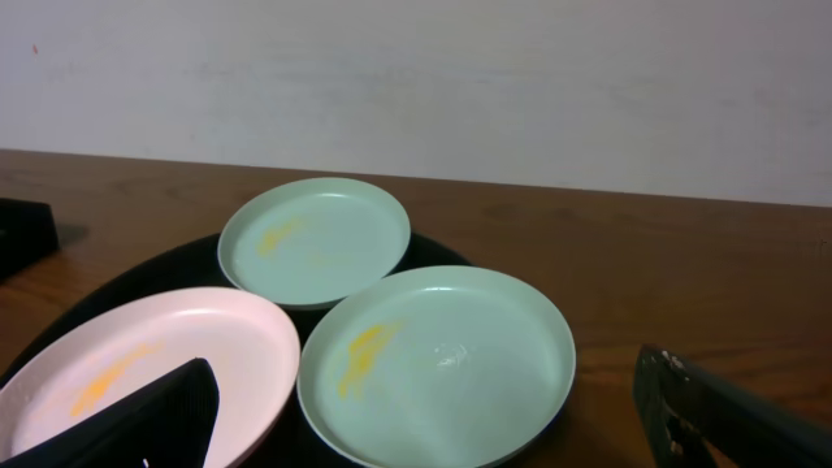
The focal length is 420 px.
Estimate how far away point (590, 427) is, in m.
0.273
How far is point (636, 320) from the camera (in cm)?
35.8
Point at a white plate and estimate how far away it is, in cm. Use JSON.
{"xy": [144, 364], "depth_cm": 30.4}
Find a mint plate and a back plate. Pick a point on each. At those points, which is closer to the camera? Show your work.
Mint plate: at (438, 364), depth ~ 30.0 cm
Back plate: at (315, 241), depth ~ 42.4 cm
Comparison: 30.0 < 42.4
Closer: mint plate
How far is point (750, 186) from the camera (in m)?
0.520
